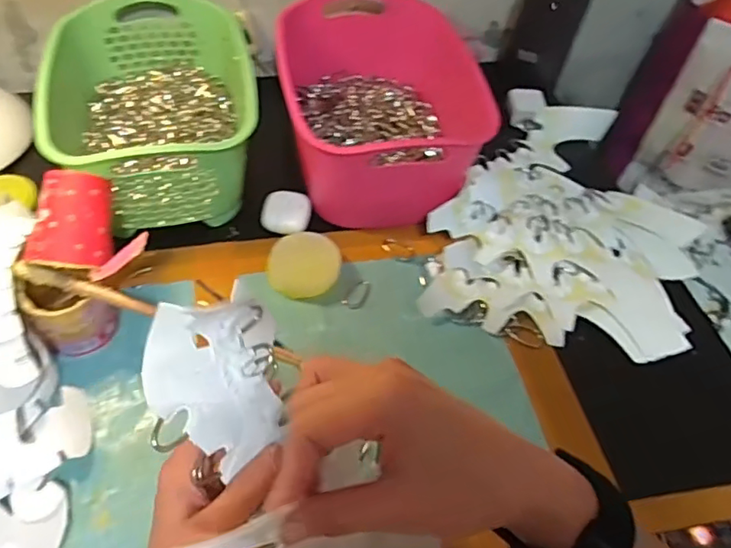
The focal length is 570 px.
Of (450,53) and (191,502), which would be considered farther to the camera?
(450,53)

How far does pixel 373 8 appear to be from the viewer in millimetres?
644

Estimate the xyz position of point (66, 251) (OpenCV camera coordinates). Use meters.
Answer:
(-0.230, -0.017, 0.426)

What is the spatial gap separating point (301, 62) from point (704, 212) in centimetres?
52.0

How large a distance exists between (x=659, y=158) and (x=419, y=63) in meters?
0.416

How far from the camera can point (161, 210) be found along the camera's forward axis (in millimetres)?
531

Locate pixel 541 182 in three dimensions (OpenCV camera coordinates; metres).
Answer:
(0.197, -0.104, 0.658)

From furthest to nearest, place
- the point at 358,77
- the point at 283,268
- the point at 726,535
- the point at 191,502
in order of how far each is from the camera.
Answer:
the point at 358,77, the point at 726,535, the point at 283,268, the point at 191,502

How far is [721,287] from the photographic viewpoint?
67.2 centimetres

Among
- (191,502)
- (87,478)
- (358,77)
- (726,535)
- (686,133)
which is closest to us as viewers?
(191,502)

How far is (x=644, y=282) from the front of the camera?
0.571m

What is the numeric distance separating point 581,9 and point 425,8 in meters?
0.176

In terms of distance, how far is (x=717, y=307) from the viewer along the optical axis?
0.675 metres

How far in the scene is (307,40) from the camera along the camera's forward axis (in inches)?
25.60

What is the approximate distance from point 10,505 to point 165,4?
1.647 ft

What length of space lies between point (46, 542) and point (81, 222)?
0.753 feet

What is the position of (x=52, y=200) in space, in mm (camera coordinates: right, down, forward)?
(-242, -57, 425)

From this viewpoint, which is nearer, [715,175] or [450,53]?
[450,53]

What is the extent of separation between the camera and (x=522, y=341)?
1.744 feet

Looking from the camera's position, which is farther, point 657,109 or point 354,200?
point 657,109

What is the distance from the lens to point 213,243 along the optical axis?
21.93 inches

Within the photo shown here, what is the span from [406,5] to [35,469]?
0.583m

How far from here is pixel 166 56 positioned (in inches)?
25.46
